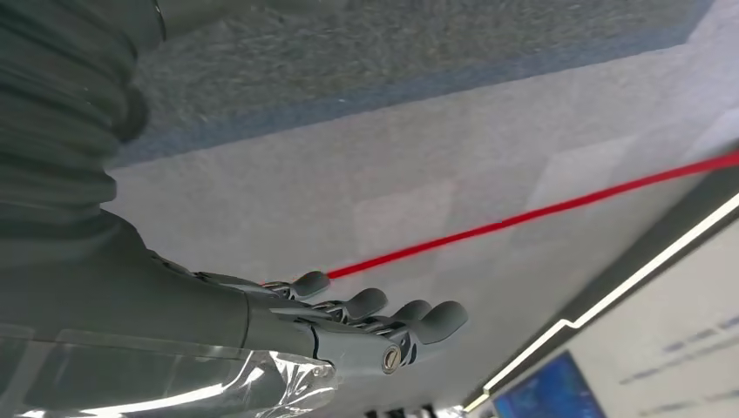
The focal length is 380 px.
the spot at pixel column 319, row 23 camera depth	104.7 cm.
